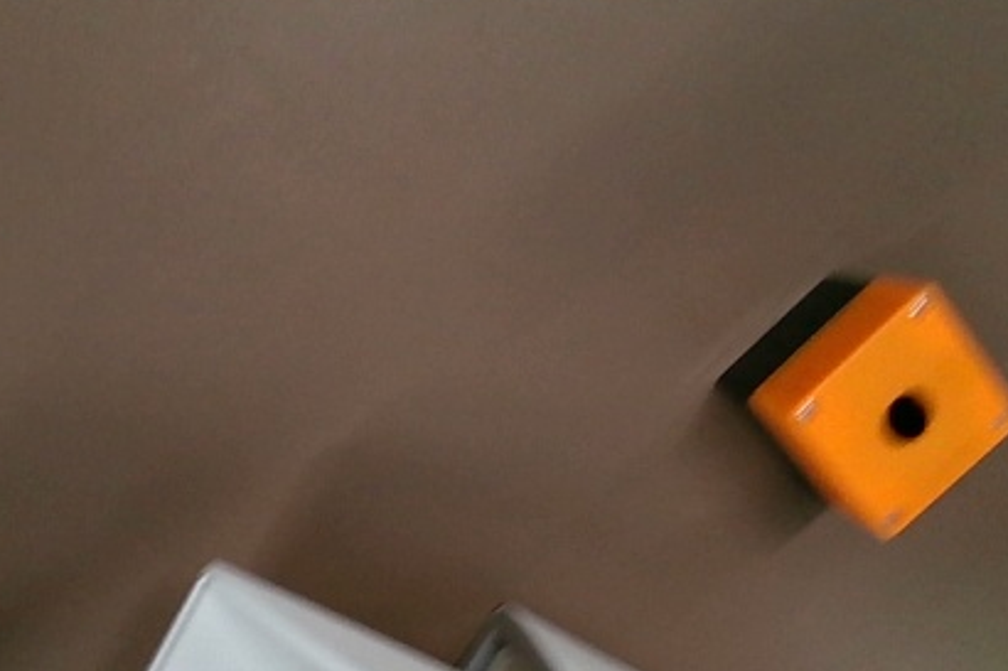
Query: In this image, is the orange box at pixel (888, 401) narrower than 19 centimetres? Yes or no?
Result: Yes
